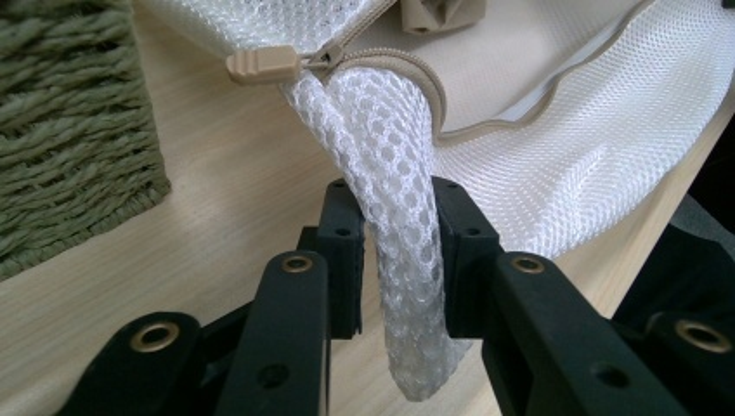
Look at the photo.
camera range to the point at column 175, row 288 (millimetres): 138
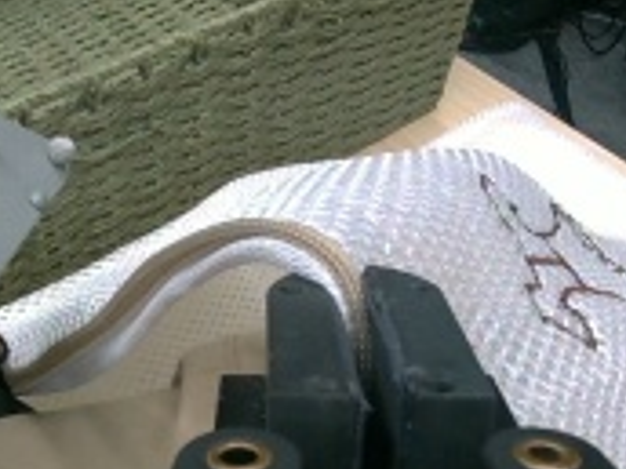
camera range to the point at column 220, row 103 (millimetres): 342
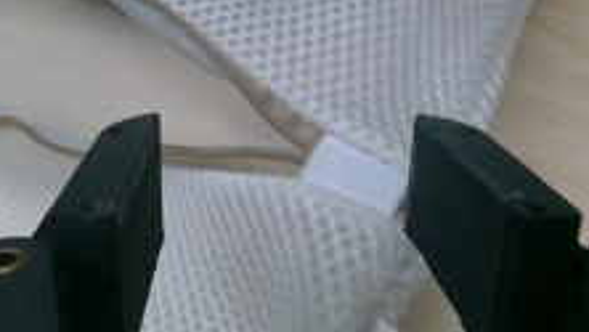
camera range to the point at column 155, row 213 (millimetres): 87
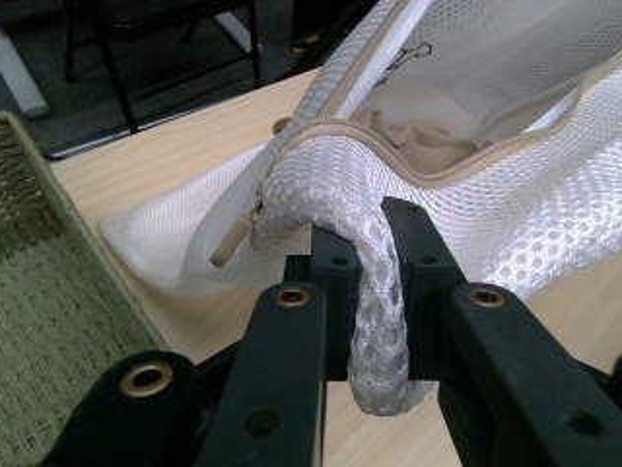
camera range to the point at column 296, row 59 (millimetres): 1607
